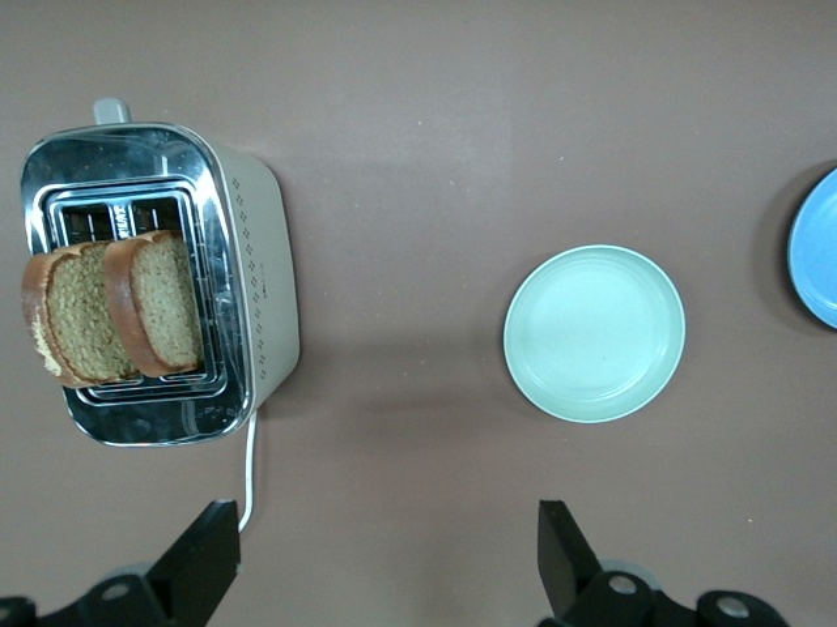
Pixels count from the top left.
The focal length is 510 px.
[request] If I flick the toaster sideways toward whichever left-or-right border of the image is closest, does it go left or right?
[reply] Left.
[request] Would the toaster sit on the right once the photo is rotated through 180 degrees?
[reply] Yes.
